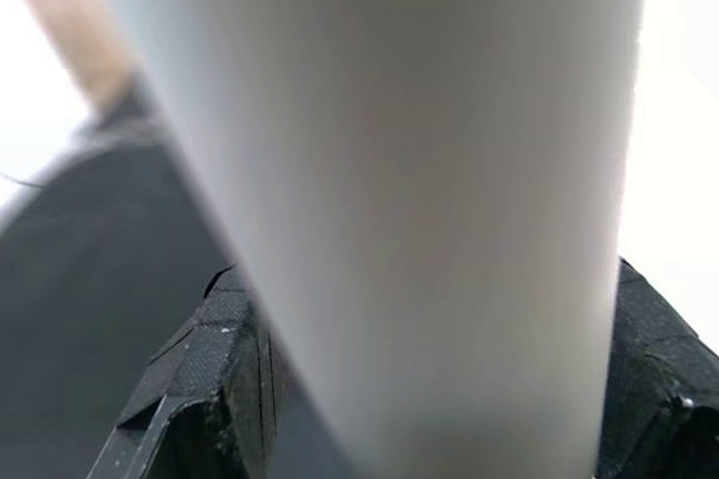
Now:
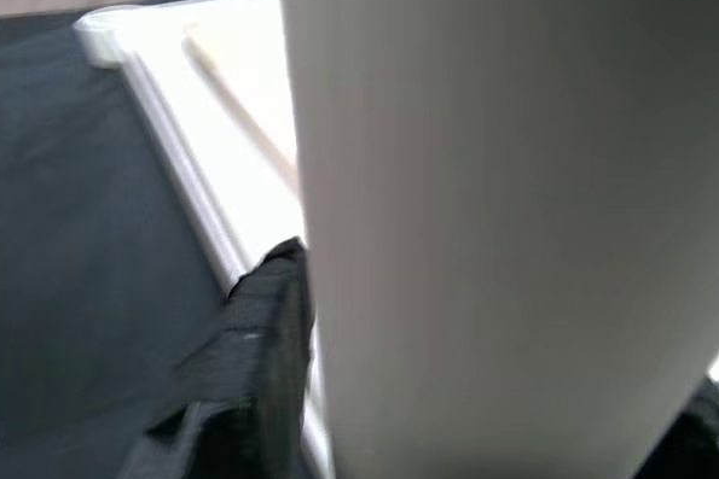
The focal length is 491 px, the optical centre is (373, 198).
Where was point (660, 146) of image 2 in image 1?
out of view
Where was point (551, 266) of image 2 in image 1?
out of view
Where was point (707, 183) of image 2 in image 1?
out of view
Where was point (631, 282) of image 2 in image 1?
out of view
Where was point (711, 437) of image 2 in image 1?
on the gripper
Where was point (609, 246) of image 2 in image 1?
out of view
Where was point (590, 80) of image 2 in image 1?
out of view
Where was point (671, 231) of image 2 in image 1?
out of view
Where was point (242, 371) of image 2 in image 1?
on the gripper
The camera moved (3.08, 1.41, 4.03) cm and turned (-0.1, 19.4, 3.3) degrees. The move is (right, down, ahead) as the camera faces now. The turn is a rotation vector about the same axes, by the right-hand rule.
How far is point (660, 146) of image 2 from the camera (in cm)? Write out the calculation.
Same point in image 1: out of view, so can't triangulate
Depth by eye: about 3.8 cm
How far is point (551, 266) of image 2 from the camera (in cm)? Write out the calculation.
Same point in image 1: out of view, so can't triangulate
Depth by eye: about 4.3 cm
